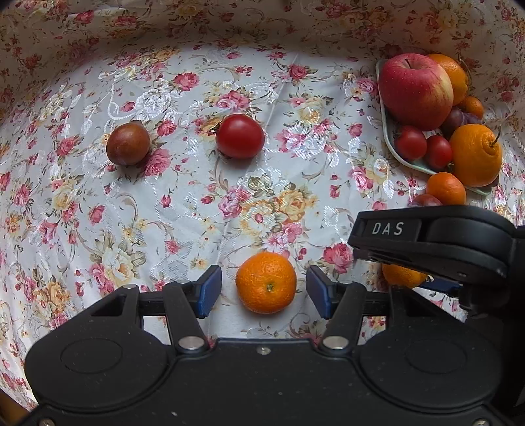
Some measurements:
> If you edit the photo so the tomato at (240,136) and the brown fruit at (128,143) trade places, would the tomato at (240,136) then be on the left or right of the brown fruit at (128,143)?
left
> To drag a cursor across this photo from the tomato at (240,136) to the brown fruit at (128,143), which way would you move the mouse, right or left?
left
